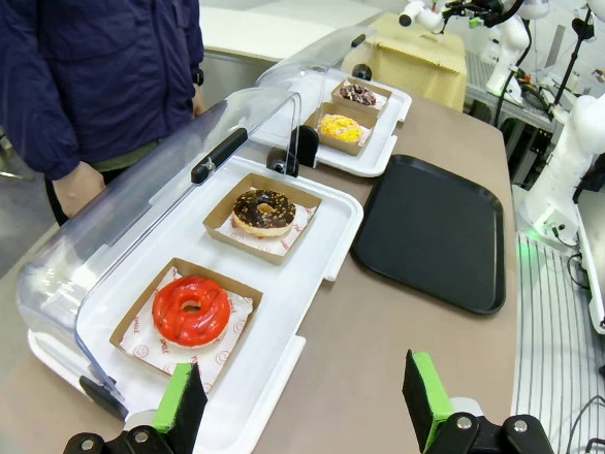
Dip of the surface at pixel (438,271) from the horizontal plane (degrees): 0°
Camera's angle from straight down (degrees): 46°
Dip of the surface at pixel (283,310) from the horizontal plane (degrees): 0°
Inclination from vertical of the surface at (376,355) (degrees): 90°
